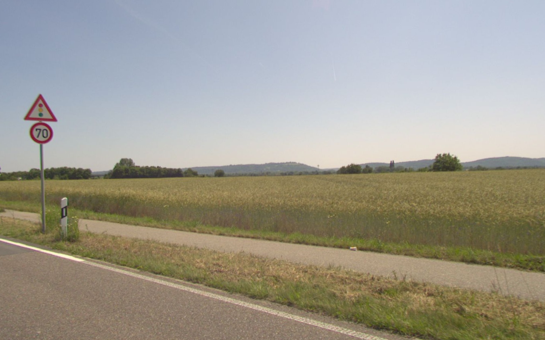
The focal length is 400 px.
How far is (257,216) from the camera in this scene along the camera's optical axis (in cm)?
1472

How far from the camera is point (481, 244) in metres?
10.2

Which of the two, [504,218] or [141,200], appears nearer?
[504,218]

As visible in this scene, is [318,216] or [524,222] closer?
[524,222]

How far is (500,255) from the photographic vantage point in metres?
8.99

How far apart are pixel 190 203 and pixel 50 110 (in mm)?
7259

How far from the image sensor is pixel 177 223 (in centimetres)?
1522

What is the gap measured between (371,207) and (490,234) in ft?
12.9

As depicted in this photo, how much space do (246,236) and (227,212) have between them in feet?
11.5

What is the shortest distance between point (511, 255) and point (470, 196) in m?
7.57

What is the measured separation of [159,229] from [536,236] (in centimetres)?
1169

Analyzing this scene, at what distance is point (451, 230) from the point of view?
12134 millimetres

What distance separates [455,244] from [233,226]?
7.64 meters

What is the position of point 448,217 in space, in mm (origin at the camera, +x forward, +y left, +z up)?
(11142, -4724, -1255)

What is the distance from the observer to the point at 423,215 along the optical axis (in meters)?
11.7

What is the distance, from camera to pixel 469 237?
35.2ft

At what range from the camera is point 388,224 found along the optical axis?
12.0 m

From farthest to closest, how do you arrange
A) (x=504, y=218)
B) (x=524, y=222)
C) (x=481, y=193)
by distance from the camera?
1. (x=481, y=193)
2. (x=524, y=222)
3. (x=504, y=218)

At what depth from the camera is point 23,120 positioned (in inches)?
413

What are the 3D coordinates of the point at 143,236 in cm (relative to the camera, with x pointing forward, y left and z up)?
(1279, 417, -209)

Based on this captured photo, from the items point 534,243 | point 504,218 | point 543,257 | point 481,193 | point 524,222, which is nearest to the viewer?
point 543,257

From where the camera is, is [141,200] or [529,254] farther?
[141,200]

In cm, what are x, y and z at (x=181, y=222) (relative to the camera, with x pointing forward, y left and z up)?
(1673, 386, -213)
